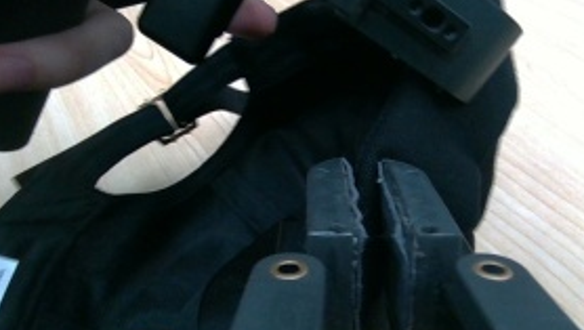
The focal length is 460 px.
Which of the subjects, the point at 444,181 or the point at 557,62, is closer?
the point at 444,181

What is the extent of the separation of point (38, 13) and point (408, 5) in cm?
10.0

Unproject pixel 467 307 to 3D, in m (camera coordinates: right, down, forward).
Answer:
(0.024, 0.019, 0.060)

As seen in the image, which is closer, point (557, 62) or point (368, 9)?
point (368, 9)

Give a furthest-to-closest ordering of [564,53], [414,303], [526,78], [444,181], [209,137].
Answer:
1. [564,53]
2. [526,78]
3. [209,137]
4. [444,181]
5. [414,303]

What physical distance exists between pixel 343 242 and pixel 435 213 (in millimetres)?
18

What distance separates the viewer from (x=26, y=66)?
5.03 inches

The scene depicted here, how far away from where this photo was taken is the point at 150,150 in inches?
10.75

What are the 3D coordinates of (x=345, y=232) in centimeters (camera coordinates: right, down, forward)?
(0.9, 1.1, 7.6)

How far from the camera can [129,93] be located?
31.8 centimetres

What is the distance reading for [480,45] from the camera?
90mm

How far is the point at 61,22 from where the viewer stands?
131mm

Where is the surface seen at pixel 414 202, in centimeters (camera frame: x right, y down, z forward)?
(2.3, 0.7, 8.3)

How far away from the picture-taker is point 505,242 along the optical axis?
0.704ft

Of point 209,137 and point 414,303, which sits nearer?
point 414,303

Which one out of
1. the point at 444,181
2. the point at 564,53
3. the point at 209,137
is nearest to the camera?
the point at 444,181

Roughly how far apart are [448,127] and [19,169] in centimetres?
24.5

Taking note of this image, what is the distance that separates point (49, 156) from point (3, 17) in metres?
0.164

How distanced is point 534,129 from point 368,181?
222mm

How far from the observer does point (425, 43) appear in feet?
0.296

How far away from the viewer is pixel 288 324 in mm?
57

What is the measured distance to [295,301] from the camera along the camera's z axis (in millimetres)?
61
